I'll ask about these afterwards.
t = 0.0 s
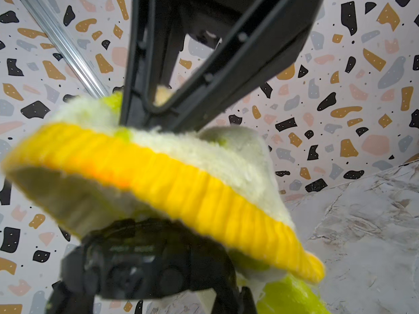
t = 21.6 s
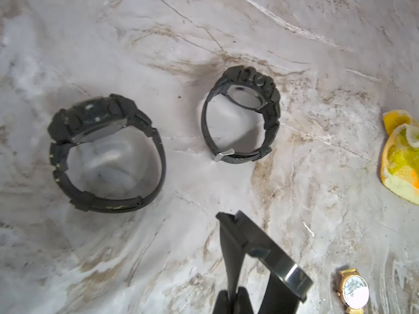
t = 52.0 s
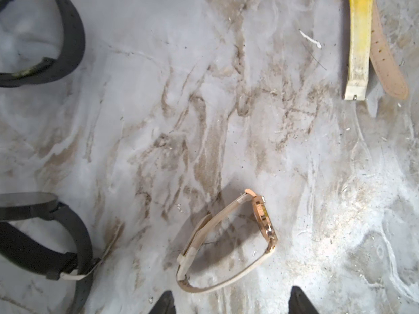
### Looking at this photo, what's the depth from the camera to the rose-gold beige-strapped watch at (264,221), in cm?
13.0 centimeters

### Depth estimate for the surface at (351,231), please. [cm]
15.0 centimeters

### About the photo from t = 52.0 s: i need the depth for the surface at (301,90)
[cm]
15.7 centimeters

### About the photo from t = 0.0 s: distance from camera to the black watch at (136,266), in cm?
6.5 centimeters

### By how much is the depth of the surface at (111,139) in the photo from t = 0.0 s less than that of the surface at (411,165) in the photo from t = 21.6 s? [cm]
19.8 centimeters

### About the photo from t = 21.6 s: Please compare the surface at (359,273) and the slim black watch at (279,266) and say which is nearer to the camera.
The slim black watch at (279,266)

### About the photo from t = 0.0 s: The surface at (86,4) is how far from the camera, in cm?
63.5 centimeters

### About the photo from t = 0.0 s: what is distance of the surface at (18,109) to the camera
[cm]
54.7 centimeters

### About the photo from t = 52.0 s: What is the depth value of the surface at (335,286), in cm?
14.8 centimeters

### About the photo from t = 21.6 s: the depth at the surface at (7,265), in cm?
15.6 centimeters

